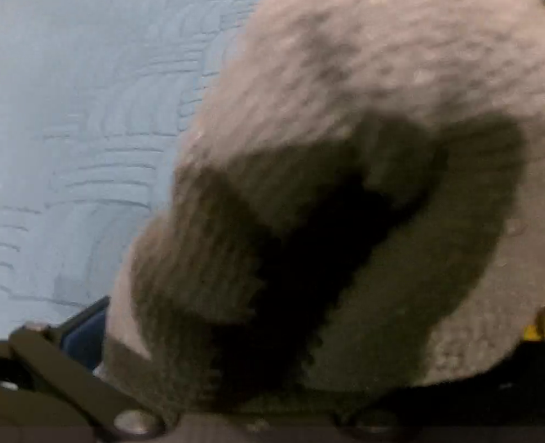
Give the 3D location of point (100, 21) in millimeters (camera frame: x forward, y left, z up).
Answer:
(428, 212, 247)

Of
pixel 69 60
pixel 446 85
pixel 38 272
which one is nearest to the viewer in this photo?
pixel 446 85

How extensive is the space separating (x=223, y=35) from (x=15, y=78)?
257mm

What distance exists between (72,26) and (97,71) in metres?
0.156

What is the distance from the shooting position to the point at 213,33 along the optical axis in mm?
365

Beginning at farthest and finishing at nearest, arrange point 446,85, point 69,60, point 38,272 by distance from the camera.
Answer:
point 69,60 → point 38,272 → point 446,85

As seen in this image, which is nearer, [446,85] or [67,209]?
[446,85]

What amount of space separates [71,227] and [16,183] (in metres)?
0.087

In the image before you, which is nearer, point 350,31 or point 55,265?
point 350,31

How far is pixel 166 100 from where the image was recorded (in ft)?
1.027

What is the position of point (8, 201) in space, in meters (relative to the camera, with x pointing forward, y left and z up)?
(0.273, 0.208, 0.014)

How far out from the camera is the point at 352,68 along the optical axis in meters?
0.050

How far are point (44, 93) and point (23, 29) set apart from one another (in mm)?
241

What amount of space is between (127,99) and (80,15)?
0.254 m

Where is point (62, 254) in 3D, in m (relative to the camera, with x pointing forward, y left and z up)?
(0.240, 0.137, -0.022)

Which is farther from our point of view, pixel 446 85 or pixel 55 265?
pixel 55 265

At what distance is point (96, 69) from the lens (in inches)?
14.21

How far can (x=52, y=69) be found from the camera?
0.378 metres

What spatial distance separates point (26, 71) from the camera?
0.389 m

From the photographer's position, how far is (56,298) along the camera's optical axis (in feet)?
0.728

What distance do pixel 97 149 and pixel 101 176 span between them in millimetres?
32

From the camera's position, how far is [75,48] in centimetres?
39.6

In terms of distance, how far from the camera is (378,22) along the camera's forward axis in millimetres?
48
